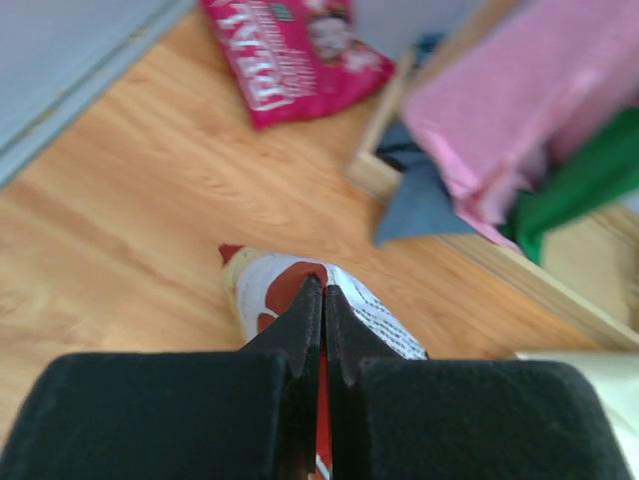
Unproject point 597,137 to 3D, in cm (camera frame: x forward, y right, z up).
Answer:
(39.4, 27.8, 10.8)

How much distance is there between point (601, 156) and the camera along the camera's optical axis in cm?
38.1

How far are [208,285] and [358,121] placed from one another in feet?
1.012

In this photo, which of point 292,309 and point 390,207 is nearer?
point 292,309

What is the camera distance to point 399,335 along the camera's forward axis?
0.162m

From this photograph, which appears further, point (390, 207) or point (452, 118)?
point (390, 207)

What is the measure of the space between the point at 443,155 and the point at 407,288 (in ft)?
0.733

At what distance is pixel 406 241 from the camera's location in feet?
1.690

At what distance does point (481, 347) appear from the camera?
0.511 metres

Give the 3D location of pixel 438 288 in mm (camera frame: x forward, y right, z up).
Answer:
(513, 149, -59)

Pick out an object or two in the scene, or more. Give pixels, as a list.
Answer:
- packet (270,285)

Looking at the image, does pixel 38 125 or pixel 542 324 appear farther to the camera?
pixel 542 324

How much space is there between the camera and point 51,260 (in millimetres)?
350

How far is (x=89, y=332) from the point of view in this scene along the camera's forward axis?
34.5cm

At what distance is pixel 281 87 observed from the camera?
1.495 ft

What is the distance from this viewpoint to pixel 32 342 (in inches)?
12.83

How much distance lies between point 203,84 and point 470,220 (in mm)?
365

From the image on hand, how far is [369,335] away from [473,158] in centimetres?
24.2
